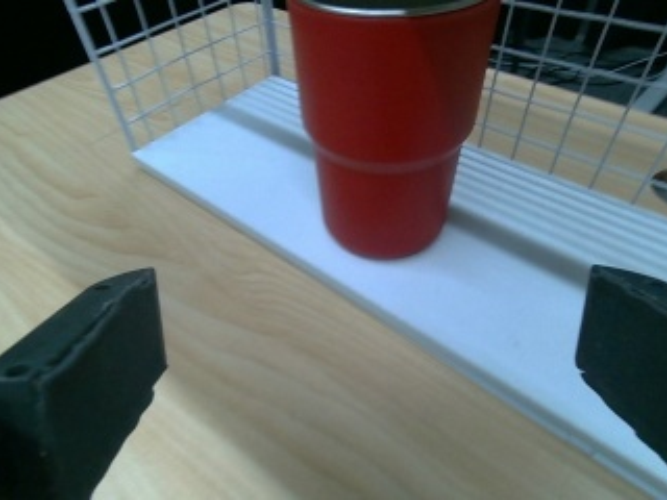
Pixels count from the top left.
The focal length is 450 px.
- In this picture, how far from the camera is the red cup? Answer in a sentence.
- From the viewpoint of this photo, the red cup is 20.1cm away.
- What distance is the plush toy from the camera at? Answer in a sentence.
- I can't tell, because I don't see any plush toy.
- Range to the surface at column 73, row 96? Answer in a sentence.
- From the viewpoint of this photo, the surface at column 73, row 96 is 43.5cm away.
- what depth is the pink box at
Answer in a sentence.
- This photo doesn't show any pink box.
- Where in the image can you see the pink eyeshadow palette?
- There isn't a pink eyeshadow palette in this view.
